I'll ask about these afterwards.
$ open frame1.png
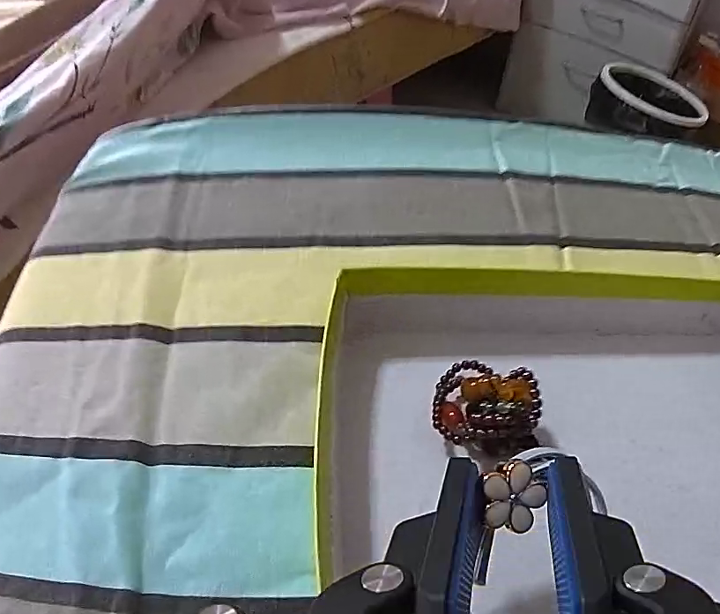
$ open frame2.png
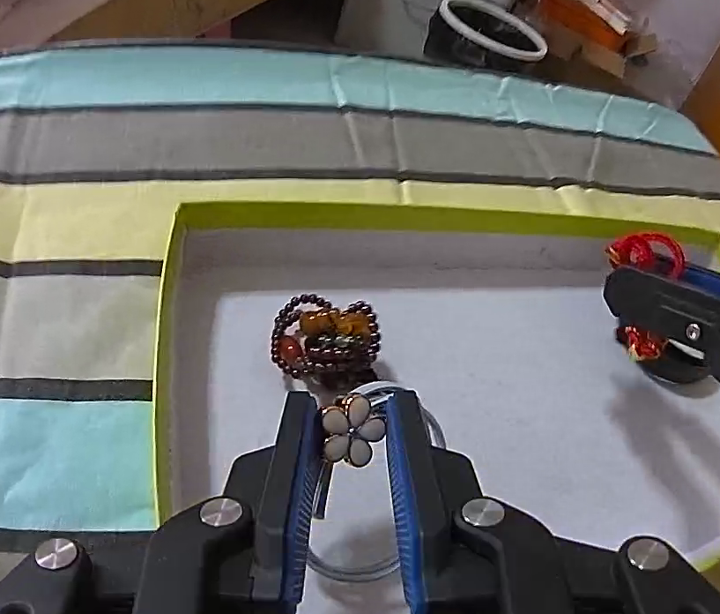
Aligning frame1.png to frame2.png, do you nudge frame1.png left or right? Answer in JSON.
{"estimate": "left"}
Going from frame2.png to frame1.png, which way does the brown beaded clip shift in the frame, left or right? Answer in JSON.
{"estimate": "right"}
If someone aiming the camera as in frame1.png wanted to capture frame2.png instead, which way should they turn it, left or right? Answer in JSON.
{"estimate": "right"}
